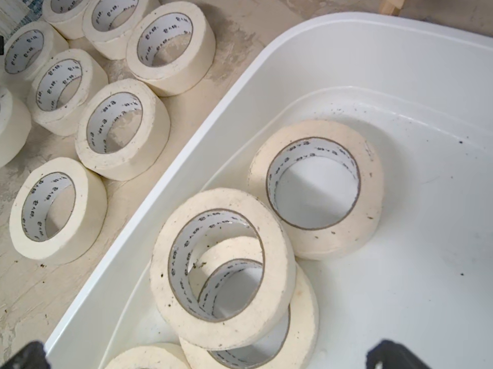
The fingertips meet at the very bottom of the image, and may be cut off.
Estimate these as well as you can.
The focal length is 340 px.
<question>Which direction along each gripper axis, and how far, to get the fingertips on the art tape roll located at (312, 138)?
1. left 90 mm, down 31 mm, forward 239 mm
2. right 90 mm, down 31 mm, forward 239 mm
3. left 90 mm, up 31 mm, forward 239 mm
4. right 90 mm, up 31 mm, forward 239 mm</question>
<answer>2</answer>
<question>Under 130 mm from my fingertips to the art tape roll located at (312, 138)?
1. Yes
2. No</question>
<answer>2</answer>
